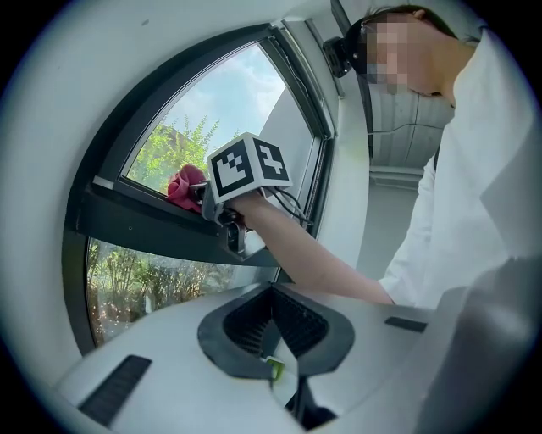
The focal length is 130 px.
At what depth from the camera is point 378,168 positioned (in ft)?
4.825

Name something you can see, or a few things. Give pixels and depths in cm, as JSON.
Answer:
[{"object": "cloth", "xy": [183, 186], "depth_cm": 19.6}]

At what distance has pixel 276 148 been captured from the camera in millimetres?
155

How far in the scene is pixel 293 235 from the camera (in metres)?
0.157

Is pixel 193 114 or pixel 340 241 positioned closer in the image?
pixel 193 114

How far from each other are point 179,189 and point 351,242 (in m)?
0.656

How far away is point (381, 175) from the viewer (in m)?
1.522

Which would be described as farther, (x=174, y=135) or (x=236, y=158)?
(x=174, y=135)

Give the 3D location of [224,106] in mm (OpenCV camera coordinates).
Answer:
(-130, -331, 289)

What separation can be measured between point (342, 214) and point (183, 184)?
66.2 cm

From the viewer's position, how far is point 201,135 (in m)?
0.269

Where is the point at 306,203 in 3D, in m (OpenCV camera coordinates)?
(0.197, -0.083, 0.651)

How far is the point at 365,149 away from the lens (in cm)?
60.7

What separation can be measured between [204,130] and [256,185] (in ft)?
0.954

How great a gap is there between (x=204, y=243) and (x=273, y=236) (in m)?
0.162

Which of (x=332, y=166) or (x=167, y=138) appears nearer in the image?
(x=167, y=138)

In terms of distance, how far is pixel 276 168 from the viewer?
14.5cm

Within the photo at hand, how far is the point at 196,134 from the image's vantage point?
0.256m
